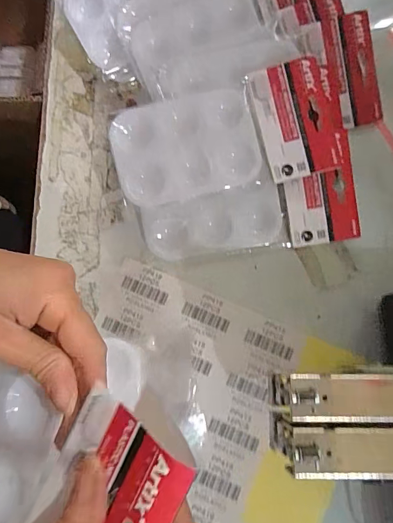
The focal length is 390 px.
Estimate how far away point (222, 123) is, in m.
0.34
